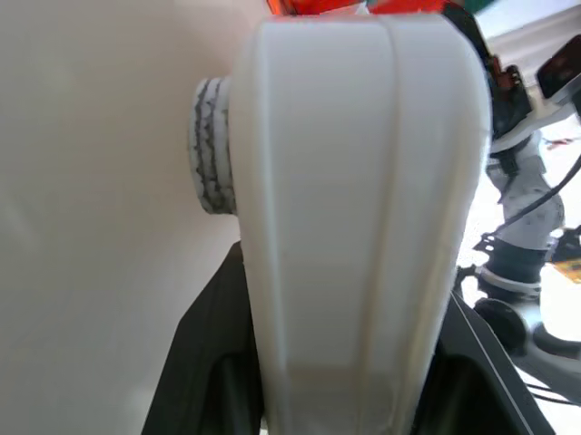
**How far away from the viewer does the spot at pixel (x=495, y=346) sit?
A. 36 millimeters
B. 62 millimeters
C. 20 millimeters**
B. 62 millimeters

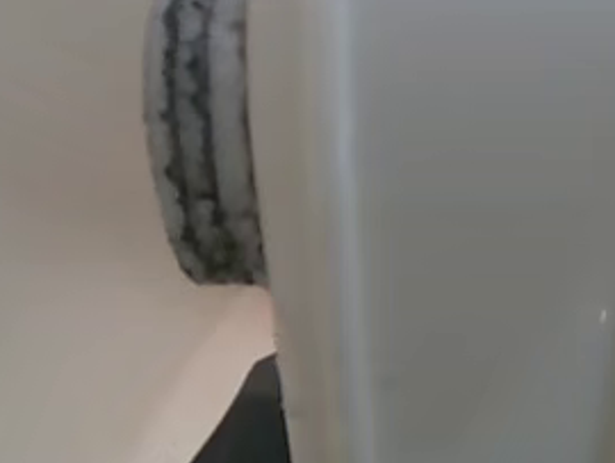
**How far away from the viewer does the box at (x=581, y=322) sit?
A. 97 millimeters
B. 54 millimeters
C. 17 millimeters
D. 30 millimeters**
B. 54 millimeters

